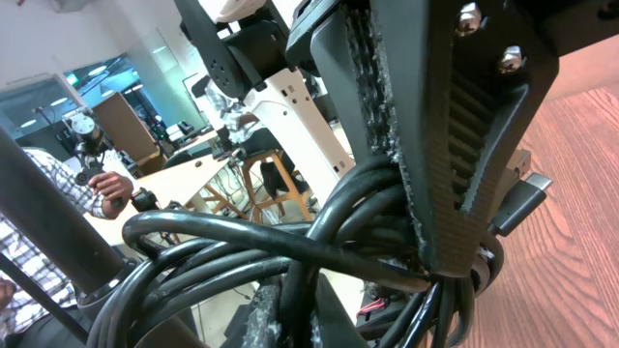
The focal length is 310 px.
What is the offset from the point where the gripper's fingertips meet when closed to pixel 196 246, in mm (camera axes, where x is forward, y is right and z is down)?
(1, -33, -12)

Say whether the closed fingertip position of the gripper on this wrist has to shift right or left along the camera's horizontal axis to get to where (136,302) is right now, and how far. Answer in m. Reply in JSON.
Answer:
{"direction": "left", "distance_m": 0.051}

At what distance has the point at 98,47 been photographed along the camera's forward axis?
416.0cm

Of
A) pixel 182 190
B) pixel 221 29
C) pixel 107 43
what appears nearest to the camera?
pixel 221 29

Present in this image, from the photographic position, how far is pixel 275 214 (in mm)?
2696

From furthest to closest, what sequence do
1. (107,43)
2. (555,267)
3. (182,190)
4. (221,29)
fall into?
(107,43)
(182,190)
(555,267)
(221,29)

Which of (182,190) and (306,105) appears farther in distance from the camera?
(182,190)

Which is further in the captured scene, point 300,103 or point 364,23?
point 300,103

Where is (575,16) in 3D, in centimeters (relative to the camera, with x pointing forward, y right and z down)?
(8.8, 7.6, -4.4)

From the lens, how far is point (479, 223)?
0.08 metres

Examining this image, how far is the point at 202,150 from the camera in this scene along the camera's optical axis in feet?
7.85

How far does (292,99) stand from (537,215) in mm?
415

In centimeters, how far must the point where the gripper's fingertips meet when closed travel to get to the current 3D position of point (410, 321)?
4.6

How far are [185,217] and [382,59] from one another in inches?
2.43

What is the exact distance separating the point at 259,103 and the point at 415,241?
0.30 meters

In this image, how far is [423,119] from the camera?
0.235 ft

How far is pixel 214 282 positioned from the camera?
0.09 meters

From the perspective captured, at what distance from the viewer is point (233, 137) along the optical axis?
1947 mm

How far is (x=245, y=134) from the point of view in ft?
6.55

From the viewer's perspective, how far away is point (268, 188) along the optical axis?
239.2cm

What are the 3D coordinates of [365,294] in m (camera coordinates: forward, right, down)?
(0.463, 0.086, 0.180)

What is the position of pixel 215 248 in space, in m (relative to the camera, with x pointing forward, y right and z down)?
(0.093, -0.027, 0.023)

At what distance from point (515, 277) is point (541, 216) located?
0.13 meters

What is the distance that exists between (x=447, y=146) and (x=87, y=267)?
167mm

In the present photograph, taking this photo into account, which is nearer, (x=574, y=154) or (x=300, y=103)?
(x=300, y=103)

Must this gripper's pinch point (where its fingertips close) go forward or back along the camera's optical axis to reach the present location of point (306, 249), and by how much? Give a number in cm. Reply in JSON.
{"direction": "back", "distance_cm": 2.2}
